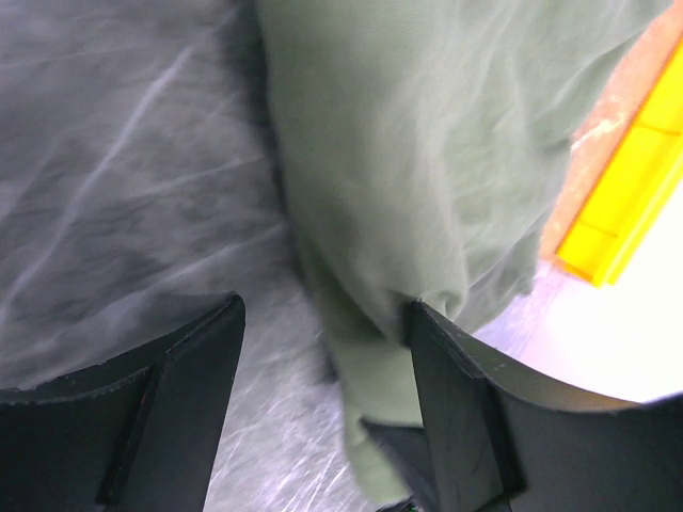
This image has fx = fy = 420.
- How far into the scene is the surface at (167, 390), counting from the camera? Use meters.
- ~0.087 meters
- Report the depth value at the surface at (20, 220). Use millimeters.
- ~90 millimeters
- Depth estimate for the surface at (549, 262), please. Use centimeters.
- ~51.6 centimeters
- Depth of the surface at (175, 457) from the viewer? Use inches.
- ~3.6 inches
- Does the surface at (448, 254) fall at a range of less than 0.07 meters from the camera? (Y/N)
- N
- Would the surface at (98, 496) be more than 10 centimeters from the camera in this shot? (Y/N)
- N
